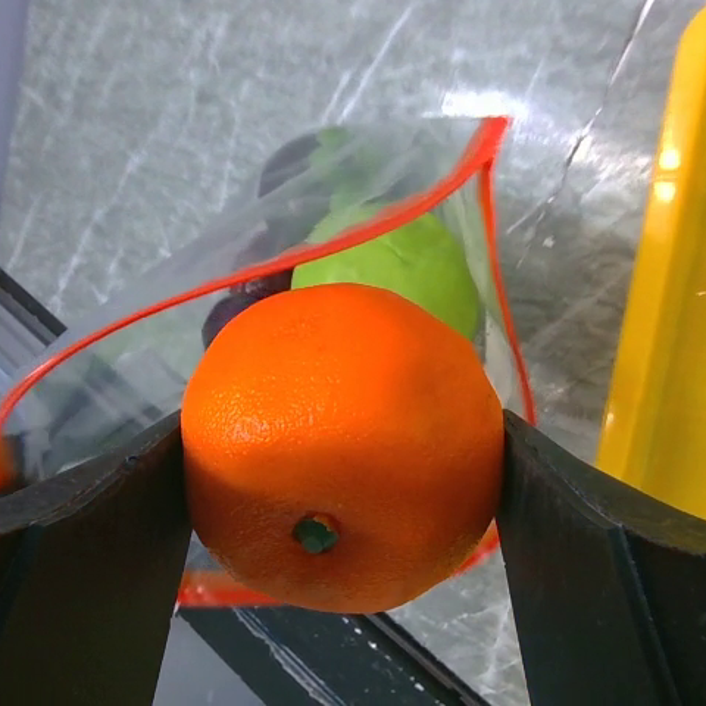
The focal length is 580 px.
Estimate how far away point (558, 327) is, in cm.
29.6
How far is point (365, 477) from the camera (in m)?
0.10
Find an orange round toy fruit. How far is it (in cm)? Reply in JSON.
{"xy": [343, 433], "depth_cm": 10.3}
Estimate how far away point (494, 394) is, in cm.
12.3
